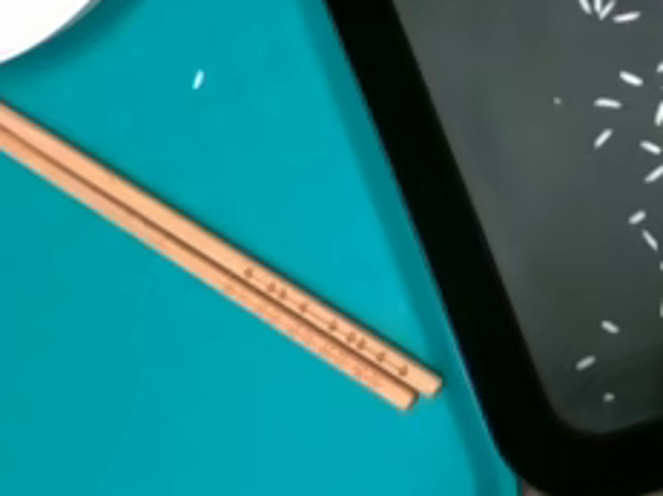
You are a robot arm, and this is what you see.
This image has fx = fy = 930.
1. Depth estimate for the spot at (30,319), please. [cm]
That's 34.1 centimeters.
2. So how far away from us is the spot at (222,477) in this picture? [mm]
It's about 318 millimeters away.
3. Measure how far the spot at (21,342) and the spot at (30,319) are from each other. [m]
About 0.010 meters, straight-line.
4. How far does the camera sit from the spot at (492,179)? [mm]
The spot at (492,179) sits about 284 millimeters away.
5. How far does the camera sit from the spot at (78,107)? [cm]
Maybe 33.0 centimeters.
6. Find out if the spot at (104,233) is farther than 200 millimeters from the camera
Yes.
